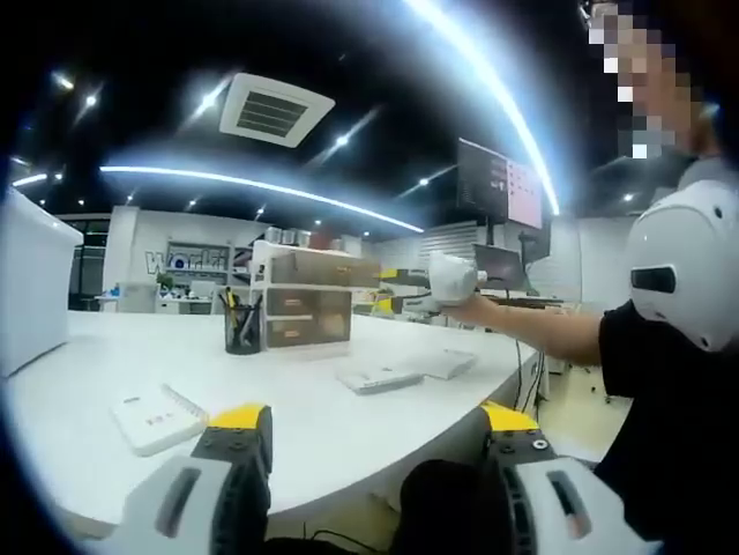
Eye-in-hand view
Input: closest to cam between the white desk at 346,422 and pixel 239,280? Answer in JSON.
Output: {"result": "white desk at 346,422"}
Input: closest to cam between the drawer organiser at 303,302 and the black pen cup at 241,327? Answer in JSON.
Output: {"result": "black pen cup"}
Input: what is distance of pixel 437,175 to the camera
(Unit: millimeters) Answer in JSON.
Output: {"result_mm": 3401}
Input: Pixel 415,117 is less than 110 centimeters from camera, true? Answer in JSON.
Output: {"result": false}
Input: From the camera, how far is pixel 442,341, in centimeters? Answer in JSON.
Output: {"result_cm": 69}
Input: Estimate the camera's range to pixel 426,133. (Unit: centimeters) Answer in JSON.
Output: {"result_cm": 243}
